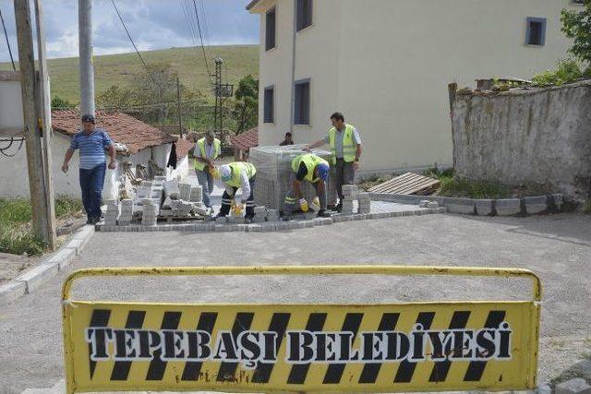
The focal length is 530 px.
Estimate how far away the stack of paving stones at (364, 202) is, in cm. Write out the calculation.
Endpoints: (363, 192), (363, 213)
Actual span ~ 40.6 cm
Span in the image = 213 - 192 = 21 px
Depth = focal length * actual span / span in the image = 530 * 40.6 / 21 = 1024.7 cm
